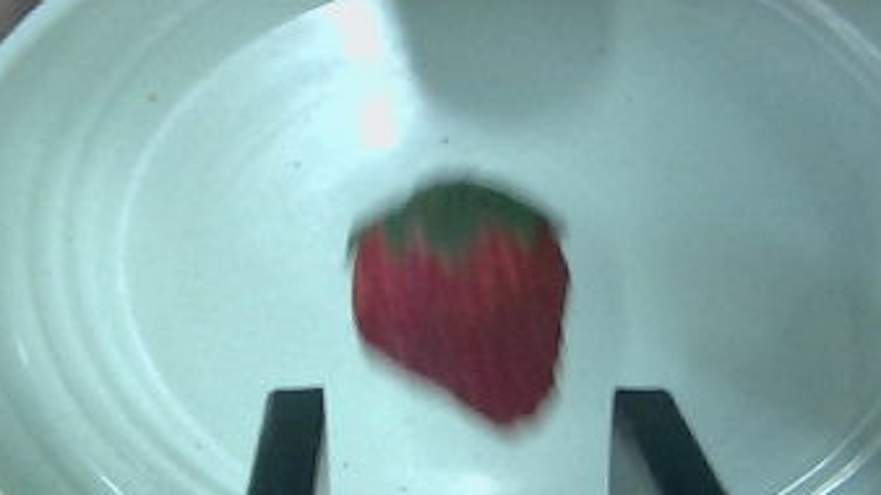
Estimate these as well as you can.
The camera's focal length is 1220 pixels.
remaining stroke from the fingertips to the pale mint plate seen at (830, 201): 4.3 centimeters.
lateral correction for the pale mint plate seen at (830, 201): Right.
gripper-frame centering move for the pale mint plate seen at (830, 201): Right by 5.9 centimeters, up by 2.4 centimeters.
